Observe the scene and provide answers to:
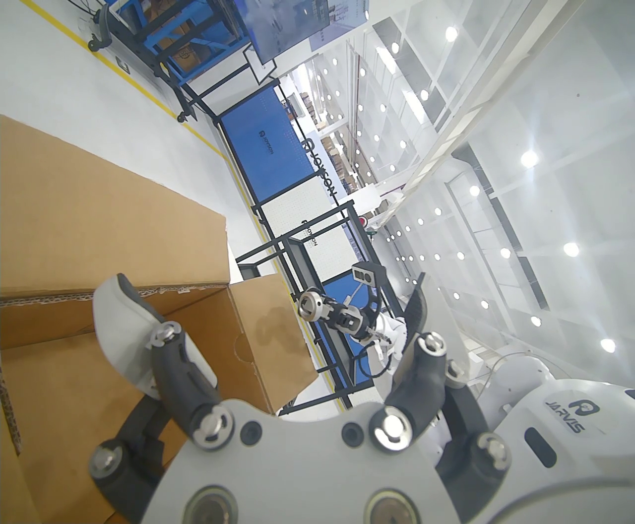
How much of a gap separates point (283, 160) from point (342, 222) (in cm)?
123.0

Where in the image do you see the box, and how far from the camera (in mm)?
(98,197), 198 mm

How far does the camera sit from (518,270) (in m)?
4.448

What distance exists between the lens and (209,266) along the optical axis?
35.1cm

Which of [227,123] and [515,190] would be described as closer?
[227,123]

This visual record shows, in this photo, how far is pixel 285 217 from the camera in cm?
320.8

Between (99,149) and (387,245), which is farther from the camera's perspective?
(387,245)

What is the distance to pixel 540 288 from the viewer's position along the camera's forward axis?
13.907 feet

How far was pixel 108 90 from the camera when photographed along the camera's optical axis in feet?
4.914

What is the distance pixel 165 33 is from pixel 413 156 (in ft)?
16.001

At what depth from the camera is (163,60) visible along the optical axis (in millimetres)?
2153

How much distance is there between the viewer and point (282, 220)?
10.557ft

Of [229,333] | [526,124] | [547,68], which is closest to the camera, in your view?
[229,333]

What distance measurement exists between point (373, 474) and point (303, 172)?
3351mm

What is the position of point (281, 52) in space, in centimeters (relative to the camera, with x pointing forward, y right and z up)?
(239.6, -23.8, 225.5)

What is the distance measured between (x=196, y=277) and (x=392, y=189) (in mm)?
6074

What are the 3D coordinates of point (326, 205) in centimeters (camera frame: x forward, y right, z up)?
(309.8, 29.3, 79.0)

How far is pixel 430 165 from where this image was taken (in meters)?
4.922
